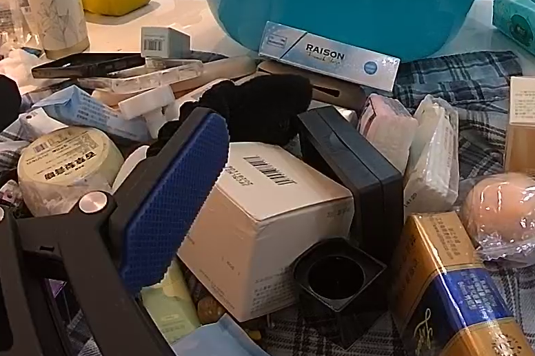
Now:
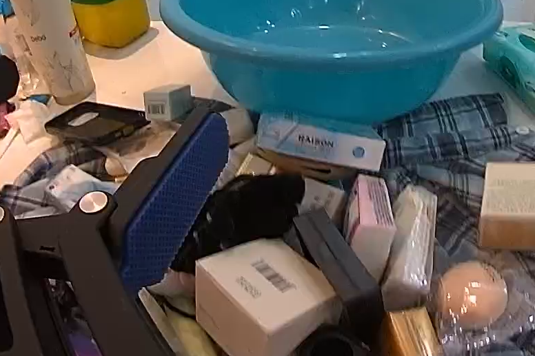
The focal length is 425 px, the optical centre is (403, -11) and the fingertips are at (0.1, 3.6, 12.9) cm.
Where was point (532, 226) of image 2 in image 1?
out of view
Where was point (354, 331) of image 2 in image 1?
[366, 245]
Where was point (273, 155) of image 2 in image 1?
[277, 67]
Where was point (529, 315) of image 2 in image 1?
out of view
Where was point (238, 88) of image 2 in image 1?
[242, 19]
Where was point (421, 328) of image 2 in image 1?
[452, 231]
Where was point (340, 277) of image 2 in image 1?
[352, 165]
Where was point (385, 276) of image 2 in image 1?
[406, 175]
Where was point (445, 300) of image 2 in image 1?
[476, 205]
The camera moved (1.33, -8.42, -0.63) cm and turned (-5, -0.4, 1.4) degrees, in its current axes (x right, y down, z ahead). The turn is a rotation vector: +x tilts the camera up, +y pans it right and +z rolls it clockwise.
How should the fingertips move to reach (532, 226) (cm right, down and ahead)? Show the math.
Same point in image 1: out of view, so can't triangulate
Depth by eye ~ 22.1 cm
Right of the camera ~ 7.9 cm
Down from the camera ~ 14.5 cm
Offset = (right, down, depth) - fingertips = (7.9, 14.5, 22.1) - (0.1, 3.6, 12.9) = (7.8, 10.9, 9.2) cm
Between the fingers? no
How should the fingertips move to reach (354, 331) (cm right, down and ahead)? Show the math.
Same point in image 1: (366, 245)
Lens distortion: too large to triangulate
Depth by eye ~ 16.3 cm
Right of the camera ~ -2.5 cm
Down from the camera ~ 17.5 cm
Offset = (right, down, depth) - fingertips = (-2.5, 17.5, 16.3) - (0.1, 3.6, 12.9) = (-2.6, 13.9, 3.4) cm
Between the fingers? no
